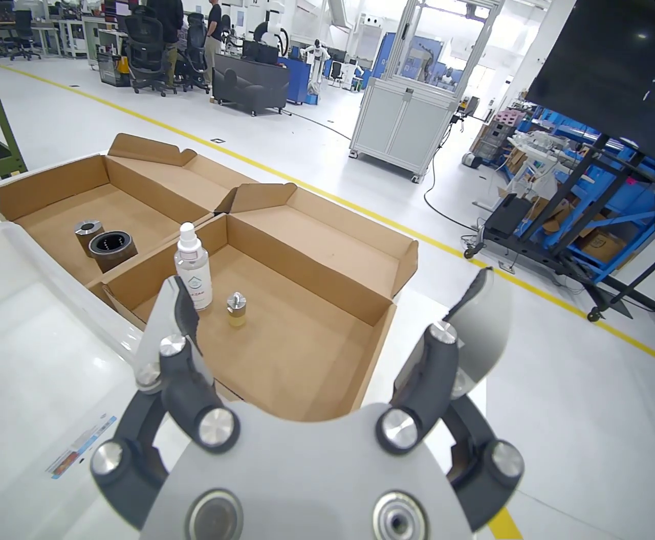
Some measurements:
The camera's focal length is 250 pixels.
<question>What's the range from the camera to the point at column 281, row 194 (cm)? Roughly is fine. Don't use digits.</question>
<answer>fifty-six centimetres</answer>
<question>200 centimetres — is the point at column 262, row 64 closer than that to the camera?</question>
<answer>no</answer>
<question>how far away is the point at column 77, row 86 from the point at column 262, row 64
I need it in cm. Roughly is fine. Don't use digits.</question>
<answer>two hundred thirty-four centimetres</answer>
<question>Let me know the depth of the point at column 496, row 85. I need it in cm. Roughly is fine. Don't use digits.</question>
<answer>four hundred sixteen centimetres</answer>
